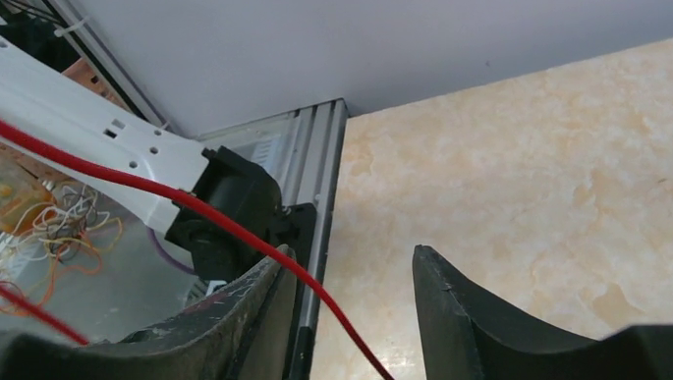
[request] For this image, is the surface at column 431, row 351 less than 5.6 cm away from the camera? Write 1 for yes and 0 for no.
[reply] 0
[request] Compute the norm of the vector from the surface at column 547, row 124 to the surface at column 474, row 273. [centimetres] Round it.
[reply] I'd say 20 cm.
[request] Which is closer to the camera if you compare the surface at column 84, row 101 and the surface at column 533, row 346?
[reply] The surface at column 533, row 346 is in front.
